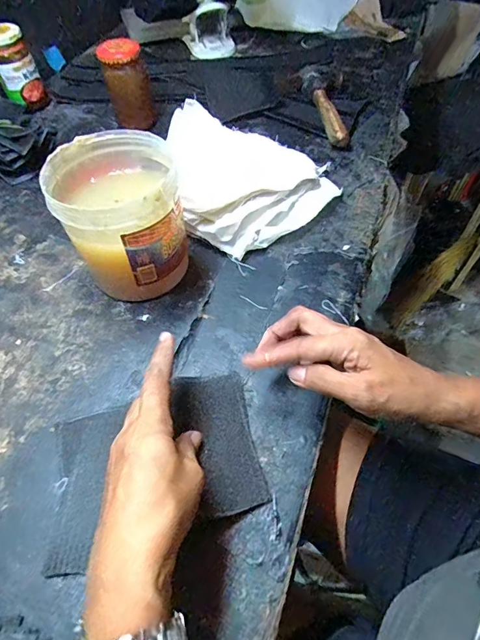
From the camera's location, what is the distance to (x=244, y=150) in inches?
21.73

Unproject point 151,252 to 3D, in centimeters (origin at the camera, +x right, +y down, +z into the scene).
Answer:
(-8.3, -6.3, 37.6)

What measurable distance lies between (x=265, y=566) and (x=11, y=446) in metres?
0.23

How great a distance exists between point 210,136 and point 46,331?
345 millimetres

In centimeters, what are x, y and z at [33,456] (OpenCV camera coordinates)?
(-17.5, 11.5, 33.9)

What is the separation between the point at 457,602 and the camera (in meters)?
0.29

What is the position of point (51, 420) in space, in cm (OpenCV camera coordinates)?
(-16.7, 8.9, 35.6)

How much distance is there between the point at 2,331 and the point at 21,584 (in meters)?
0.24

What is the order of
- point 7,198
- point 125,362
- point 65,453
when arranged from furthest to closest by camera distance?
point 7,198 → point 125,362 → point 65,453

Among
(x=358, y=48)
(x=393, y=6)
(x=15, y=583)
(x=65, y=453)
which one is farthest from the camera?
(x=393, y=6)

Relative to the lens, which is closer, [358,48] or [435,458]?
[435,458]

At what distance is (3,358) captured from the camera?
1.302 feet

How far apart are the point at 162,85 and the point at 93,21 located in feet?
1.05

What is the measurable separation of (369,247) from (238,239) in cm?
15.4

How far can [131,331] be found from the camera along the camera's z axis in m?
0.41

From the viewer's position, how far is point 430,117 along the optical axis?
4.296ft

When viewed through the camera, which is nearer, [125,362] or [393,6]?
[125,362]

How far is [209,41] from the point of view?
2.507 ft

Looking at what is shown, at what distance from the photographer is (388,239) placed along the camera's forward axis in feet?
3.83

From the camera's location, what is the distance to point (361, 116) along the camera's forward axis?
60.2 centimetres

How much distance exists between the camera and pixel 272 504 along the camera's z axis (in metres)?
0.31

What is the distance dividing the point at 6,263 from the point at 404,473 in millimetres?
483

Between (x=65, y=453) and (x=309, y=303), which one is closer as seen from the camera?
(x=65, y=453)
